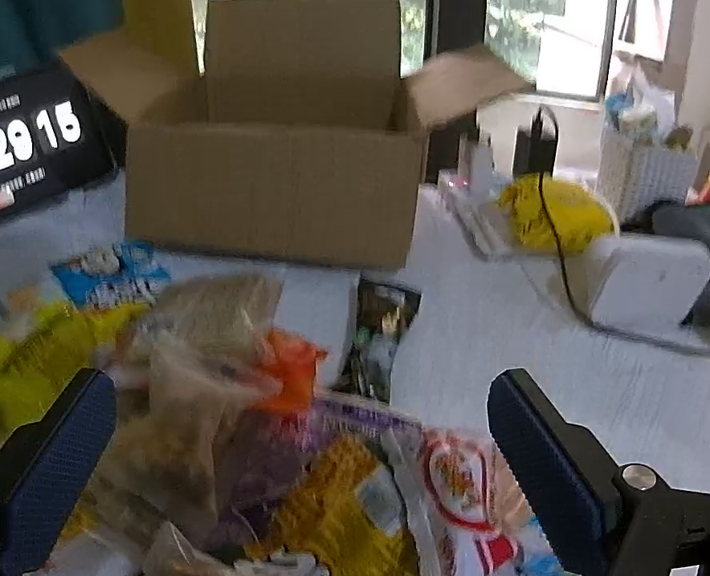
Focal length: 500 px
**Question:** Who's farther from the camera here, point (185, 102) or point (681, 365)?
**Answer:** point (185, 102)

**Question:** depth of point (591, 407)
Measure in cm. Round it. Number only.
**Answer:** 34

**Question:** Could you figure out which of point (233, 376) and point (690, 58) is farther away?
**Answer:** point (690, 58)

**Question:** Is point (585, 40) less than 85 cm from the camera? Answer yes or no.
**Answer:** No

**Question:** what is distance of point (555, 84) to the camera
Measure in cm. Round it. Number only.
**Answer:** 210

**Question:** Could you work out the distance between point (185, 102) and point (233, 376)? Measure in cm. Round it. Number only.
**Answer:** 43

